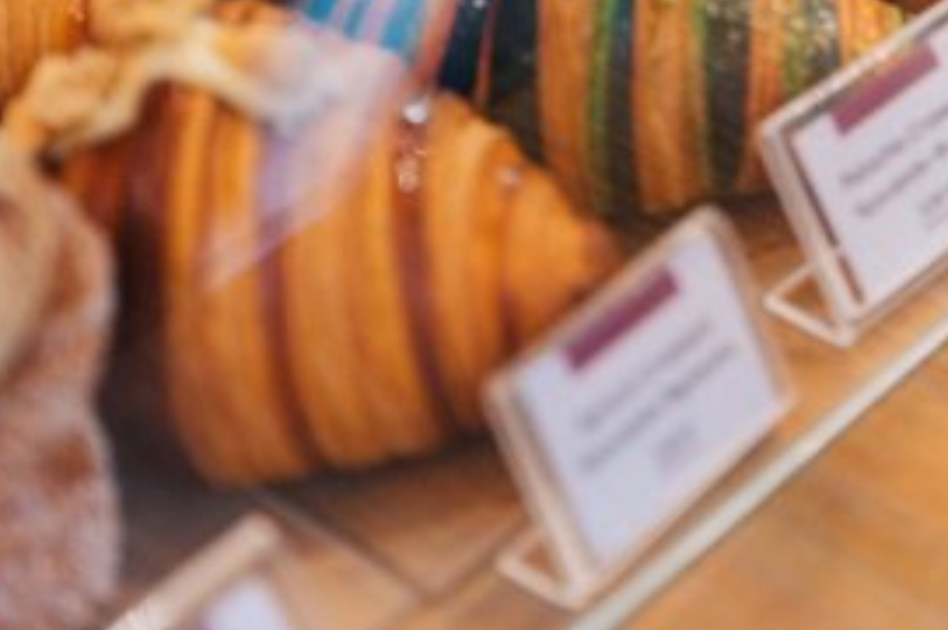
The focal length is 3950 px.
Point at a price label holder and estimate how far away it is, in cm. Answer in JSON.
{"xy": [634, 411], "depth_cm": 80.2}
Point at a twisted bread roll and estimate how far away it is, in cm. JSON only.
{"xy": [309, 236], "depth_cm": 80.3}
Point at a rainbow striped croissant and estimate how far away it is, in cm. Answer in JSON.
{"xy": [606, 5], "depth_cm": 88.1}
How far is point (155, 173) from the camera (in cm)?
80.2
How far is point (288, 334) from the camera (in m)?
0.800
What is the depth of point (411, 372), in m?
0.809
